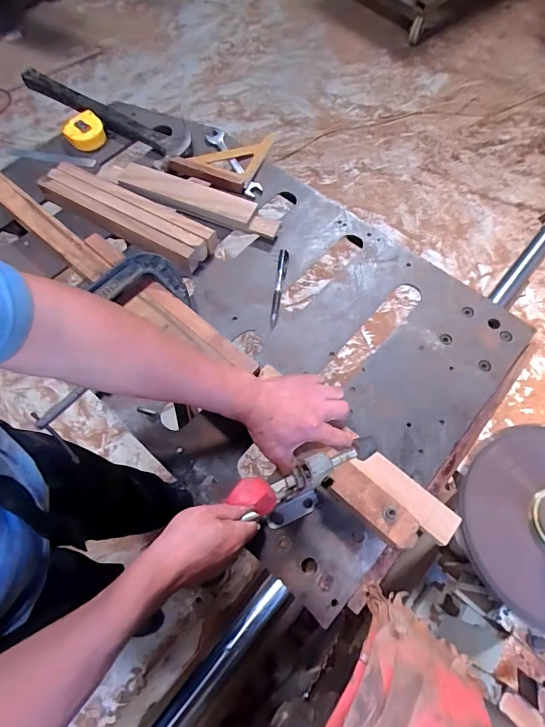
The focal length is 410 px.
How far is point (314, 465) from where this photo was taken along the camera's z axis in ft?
1.12

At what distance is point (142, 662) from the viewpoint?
1.08 meters

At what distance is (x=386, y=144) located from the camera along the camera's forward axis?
1.90m

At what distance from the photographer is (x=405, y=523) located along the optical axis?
0.46 meters

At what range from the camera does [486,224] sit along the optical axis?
1.74 metres

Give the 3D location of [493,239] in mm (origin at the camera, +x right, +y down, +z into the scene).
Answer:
(943, -529, 1731)

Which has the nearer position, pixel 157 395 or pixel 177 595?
pixel 157 395

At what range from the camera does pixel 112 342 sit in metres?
0.36

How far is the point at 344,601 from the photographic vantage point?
0.47 metres

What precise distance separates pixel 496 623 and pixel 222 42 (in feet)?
8.67

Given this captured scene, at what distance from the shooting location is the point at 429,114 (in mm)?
2007

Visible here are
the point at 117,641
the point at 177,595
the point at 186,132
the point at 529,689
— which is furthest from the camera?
the point at 177,595

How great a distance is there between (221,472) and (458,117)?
2240 millimetres

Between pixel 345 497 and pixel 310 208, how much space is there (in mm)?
482

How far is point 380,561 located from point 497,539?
17.1 cm

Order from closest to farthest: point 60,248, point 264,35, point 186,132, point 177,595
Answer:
point 60,248 → point 186,132 → point 177,595 → point 264,35

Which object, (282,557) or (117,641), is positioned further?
(282,557)

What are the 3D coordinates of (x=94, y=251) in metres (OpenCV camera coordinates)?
(-0.269, -0.169, 0.610)

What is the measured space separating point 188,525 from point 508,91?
8.628ft

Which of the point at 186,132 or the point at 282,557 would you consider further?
the point at 186,132

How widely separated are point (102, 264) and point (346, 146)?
1677 millimetres

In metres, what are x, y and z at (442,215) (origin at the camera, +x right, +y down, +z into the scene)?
(0.740, -0.641, 1.759)

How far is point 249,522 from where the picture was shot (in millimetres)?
464
